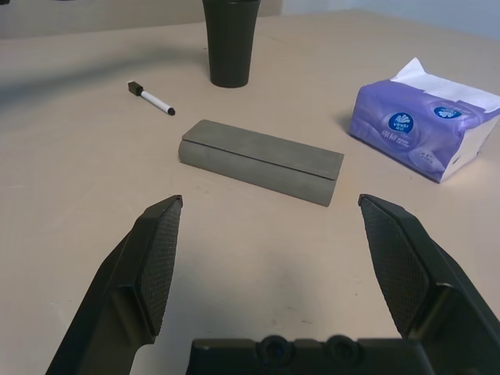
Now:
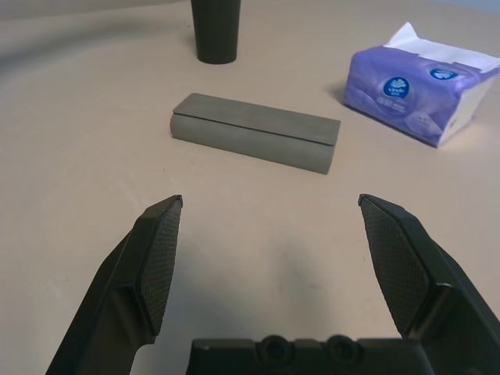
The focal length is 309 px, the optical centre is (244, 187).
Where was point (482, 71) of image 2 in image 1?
[486, 111]
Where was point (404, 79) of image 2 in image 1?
[408, 115]
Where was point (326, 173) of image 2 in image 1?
[327, 205]
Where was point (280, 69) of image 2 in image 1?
[290, 96]
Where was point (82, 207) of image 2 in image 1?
[91, 229]
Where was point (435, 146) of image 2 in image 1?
[438, 182]
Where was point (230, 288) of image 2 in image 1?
[227, 319]
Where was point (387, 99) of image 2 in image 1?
[391, 133]
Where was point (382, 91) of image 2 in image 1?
[387, 124]
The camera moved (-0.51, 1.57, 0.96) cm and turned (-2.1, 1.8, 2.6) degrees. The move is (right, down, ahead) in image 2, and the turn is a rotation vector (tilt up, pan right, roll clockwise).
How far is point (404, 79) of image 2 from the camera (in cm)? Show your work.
In image 1: (408, 115)
Lens distortion: small
With the camera's turn undone = (408, 115) rotated by (2.1, -1.8, -2.6) degrees = (394, 97)
Shift in y = 97 − 79 = 18 px
Pixels from centre = 97 − 187 = -90 px
Depth = (focal length × move down − pixels from centre × move ahead) ÷ shift = (309 × 1.57 − (-90) × 0.96) ÷ 18 = (485.13 − (-86.4)) ÷ 18 = 571.53 ÷ 18 = 31.8 cm
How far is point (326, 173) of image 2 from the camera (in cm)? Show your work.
In image 1: (327, 205)
Lens distortion: small
With the camera's turn undone = (327, 205) rotated by (2.1, -1.8, -2.6) degrees = (317, 190)
Shift in y = 190 − 173 = 17 px
Pixels from centre = 190 − 187 = 3 px
Depth = (focal length × move down − pixels from centre × move ahead) ÷ shift = (309 × 1.57 − 3 × 0.96) ÷ 17 = (485.13 − 2.88) ÷ 17 = 482.25 ÷ 17 = 28.4 cm
